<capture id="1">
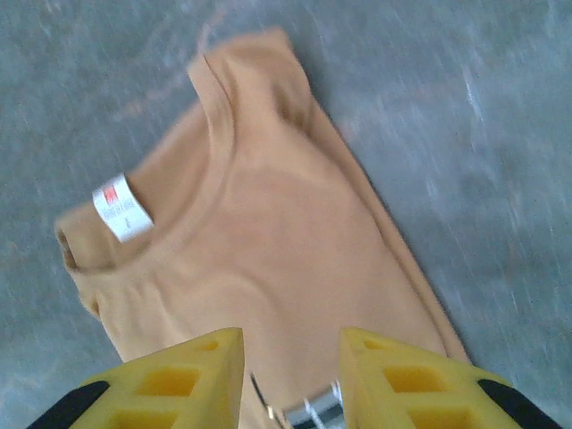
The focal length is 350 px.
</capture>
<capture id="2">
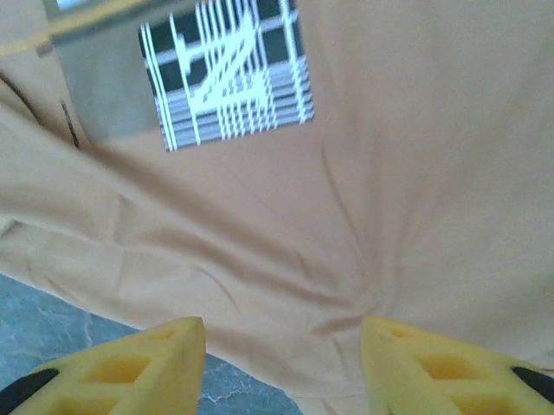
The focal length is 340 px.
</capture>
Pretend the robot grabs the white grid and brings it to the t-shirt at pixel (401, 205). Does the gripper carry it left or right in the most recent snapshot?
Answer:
Right.
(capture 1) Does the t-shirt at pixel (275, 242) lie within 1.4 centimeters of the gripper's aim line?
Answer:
No.
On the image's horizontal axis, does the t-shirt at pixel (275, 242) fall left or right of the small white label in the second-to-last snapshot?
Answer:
Right.
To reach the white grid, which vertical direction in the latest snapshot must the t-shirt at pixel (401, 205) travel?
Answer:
Up.
